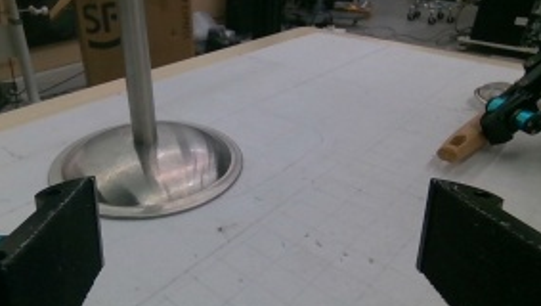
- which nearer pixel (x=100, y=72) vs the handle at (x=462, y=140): the handle at (x=462, y=140)
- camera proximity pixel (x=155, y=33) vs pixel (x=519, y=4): pixel (x=155, y=33)
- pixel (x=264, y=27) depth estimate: 4.9 feet
